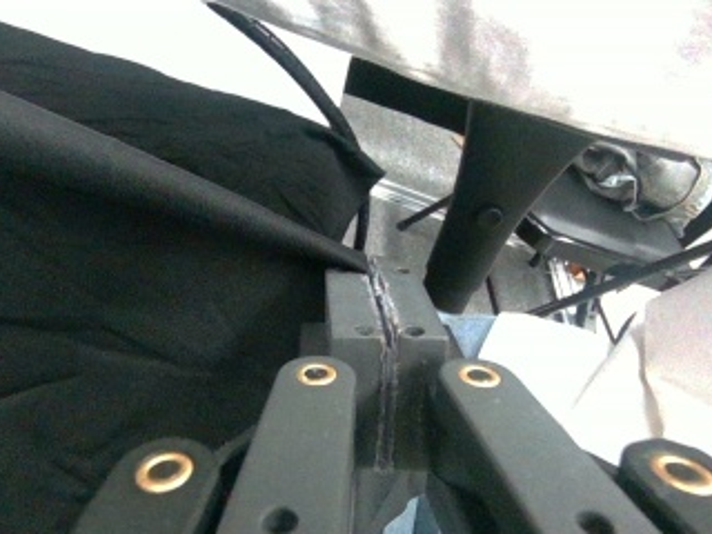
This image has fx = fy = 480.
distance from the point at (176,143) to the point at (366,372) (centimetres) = 20
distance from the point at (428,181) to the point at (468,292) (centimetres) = 107
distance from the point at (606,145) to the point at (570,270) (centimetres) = 52
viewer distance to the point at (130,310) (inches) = 7
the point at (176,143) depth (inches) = 10
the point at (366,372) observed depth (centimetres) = 9
